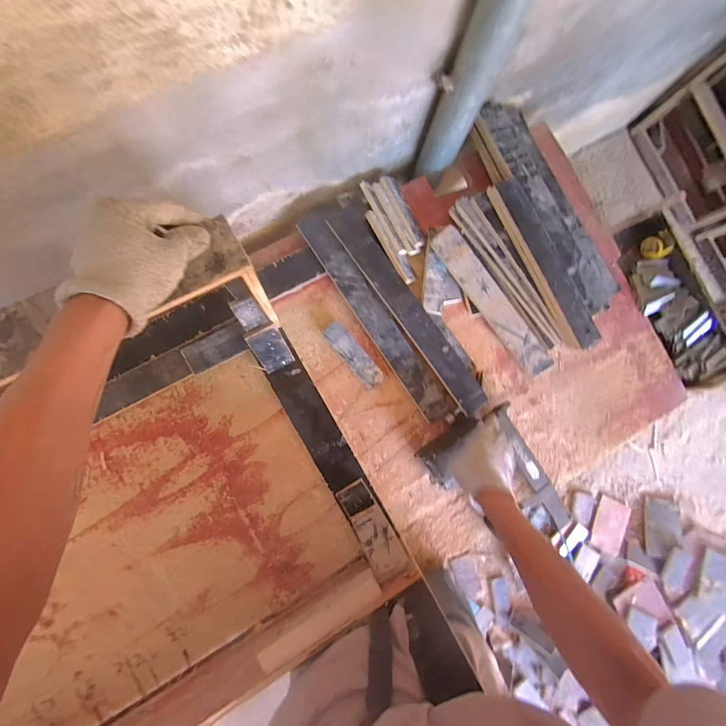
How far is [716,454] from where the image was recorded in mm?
1565

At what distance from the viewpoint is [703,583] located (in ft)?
5.13

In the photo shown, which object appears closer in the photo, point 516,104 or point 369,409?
point 369,409

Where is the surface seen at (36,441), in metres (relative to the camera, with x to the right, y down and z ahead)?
(-0.220, 0.053, 0.230)

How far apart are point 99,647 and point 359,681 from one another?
0.58 metres

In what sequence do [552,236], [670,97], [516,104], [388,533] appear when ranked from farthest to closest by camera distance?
1. [670,97]
2. [516,104]
3. [552,236]
4. [388,533]

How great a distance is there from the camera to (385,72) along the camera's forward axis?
0.53m

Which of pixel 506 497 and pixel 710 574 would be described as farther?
pixel 710 574

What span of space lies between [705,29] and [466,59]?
968mm

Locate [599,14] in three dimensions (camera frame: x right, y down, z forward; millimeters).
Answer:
(468, -690, 668)

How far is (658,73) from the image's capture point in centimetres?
108.9

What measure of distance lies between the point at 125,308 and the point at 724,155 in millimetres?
1971

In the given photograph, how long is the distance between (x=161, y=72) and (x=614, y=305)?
3.115ft

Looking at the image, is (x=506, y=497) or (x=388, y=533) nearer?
(x=506, y=497)

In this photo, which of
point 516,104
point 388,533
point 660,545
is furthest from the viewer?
point 660,545

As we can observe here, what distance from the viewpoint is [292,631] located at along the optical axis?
552mm

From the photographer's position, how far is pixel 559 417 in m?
0.80

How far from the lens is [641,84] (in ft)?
3.69

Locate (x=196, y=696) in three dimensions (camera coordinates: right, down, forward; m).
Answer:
(-0.287, 0.576, 0.592)

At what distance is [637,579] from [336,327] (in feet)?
5.58

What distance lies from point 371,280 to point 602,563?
1602 mm

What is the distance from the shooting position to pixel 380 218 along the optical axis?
2.440 feet

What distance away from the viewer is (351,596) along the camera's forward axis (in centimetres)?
56.8
